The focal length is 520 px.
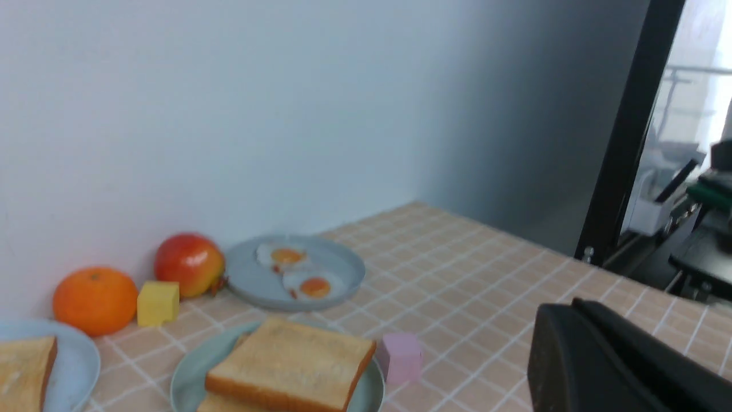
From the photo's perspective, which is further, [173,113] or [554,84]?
[554,84]

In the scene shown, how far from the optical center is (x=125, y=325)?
0.535 m

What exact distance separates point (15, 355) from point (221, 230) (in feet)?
0.888

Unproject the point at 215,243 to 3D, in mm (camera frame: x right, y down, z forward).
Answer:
(-199, 40, 671)

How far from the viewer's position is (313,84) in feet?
2.334

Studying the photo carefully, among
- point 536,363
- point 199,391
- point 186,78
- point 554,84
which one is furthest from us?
point 554,84

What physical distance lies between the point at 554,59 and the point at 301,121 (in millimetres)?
863

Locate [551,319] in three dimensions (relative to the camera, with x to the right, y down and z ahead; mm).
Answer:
(37, 22, 106)

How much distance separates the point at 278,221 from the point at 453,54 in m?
0.467

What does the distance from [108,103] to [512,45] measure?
0.872 m

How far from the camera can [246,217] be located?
69.8 centimetres

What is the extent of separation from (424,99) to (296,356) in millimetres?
602

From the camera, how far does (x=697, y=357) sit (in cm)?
61.3

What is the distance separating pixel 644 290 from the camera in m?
0.773

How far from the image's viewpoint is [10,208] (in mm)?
473

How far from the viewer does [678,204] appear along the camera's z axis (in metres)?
1.013

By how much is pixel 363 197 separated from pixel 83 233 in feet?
1.497

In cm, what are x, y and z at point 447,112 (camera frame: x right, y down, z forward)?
(15.3, -19.5, 100.7)

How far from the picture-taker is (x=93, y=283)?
0.509m

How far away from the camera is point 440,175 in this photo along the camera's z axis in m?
1.071

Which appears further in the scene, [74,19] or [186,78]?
[186,78]

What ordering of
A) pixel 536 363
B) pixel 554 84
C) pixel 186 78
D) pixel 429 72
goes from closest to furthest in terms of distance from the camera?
pixel 536 363
pixel 186 78
pixel 429 72
pixel 554 84

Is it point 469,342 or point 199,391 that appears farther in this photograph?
point 469,342
